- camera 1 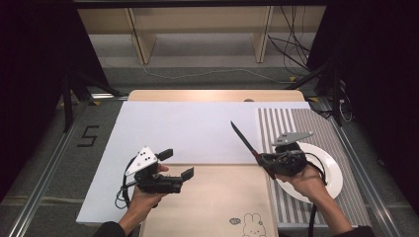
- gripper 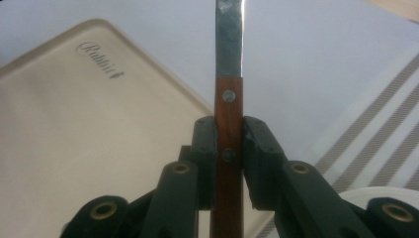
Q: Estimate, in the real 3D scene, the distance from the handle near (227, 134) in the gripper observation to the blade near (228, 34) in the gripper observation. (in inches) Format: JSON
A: {"estimate_in": 1.7}
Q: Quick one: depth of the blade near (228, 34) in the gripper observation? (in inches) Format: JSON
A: {"estimate_in": 3.6}
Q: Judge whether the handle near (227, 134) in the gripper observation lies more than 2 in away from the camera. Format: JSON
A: {"estimate": true}
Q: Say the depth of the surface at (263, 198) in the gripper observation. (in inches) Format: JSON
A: {"estimate_in": 2.9}
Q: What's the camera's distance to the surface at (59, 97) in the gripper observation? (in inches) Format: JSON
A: {"estimate_in": 11.1}
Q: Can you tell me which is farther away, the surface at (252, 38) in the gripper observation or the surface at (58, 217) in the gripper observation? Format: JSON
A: {"estimate": "surface at (252, 38) in the gripper observation"}
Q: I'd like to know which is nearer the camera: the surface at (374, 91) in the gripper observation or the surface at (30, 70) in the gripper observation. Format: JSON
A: {"estimate": "surface at (374, 91) in the gripper observation"}
